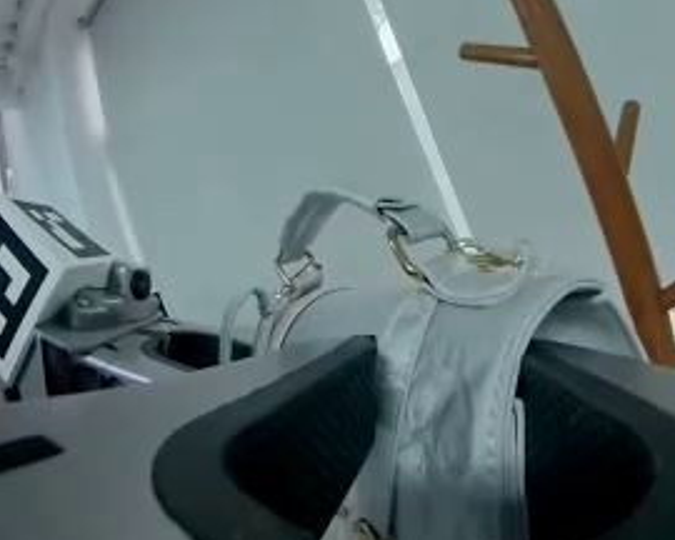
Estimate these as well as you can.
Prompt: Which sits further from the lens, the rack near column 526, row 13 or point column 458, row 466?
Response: rack near column 526, row 13

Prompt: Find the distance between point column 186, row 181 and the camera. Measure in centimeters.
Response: 148.7

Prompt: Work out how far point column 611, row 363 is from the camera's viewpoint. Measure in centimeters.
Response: 8.0

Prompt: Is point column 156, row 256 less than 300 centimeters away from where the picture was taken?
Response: Yes

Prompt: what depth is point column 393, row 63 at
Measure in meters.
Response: 0.777

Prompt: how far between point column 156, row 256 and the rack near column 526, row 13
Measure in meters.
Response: 1.964

